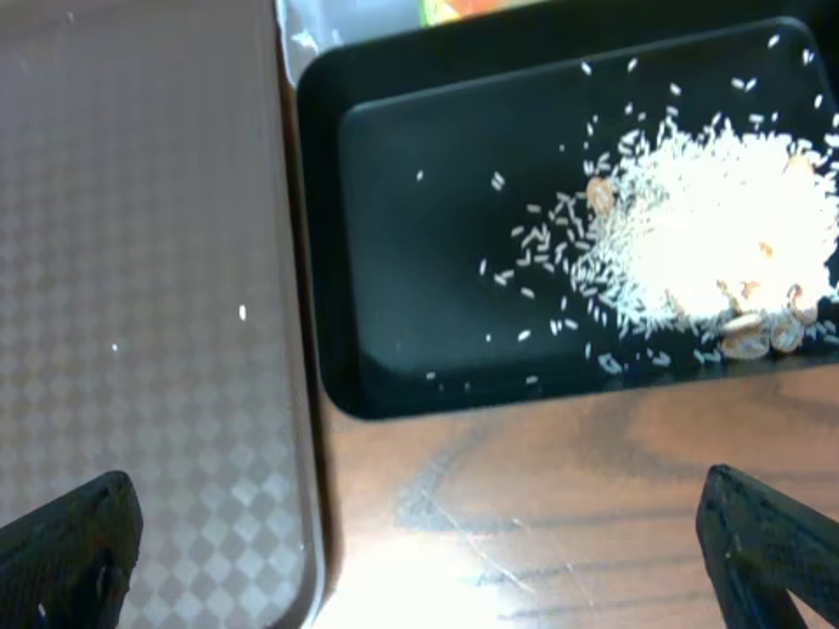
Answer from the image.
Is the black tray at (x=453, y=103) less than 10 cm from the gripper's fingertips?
No

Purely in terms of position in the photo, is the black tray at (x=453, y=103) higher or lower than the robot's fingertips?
Higher

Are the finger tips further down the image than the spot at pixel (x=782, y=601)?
No

